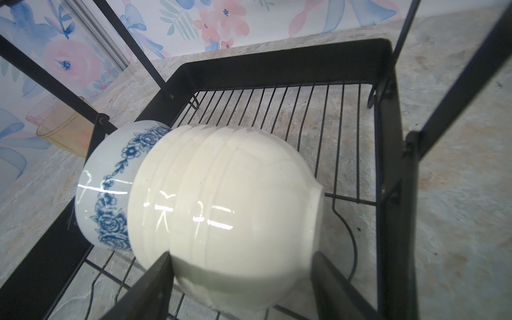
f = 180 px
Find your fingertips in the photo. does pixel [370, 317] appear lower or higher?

lower

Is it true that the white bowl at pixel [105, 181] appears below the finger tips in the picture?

no

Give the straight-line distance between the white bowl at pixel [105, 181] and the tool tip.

roughly 99 mm

